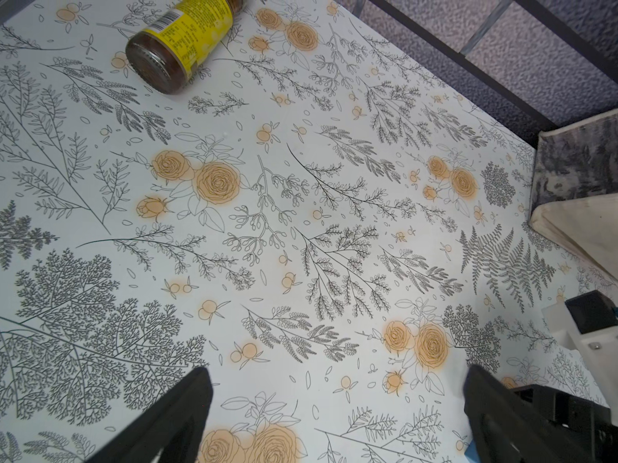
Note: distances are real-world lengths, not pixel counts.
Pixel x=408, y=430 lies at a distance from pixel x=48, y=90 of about 41.4 centimetres.
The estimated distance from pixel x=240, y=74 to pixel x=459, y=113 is 28.8 centimetres.
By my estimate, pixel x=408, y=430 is 23.3 centimetres from the camera.
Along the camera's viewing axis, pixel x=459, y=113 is 34.4 centimetres out.
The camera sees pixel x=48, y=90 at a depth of 23.5 centimetres.
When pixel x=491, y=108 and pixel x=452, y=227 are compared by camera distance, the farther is pixel x=491, y=108.
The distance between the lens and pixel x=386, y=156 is 30.0 centimetres.
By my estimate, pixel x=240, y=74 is 28.0 centimetres from the camera.
